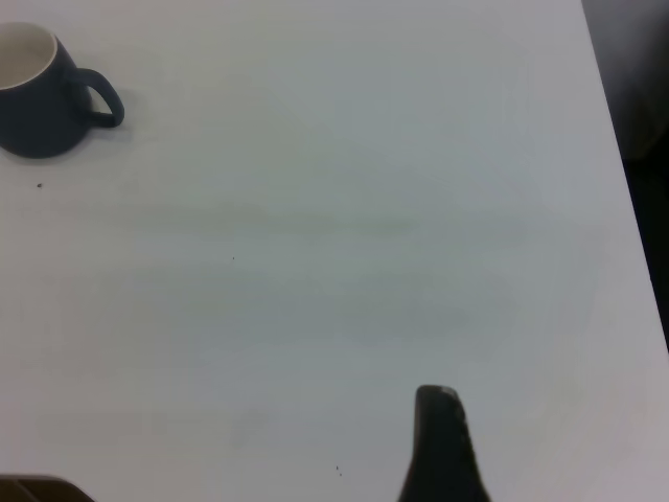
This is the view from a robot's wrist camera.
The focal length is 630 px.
cup (x, y) ... (37, 94)
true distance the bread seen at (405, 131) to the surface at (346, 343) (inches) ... No bread visible
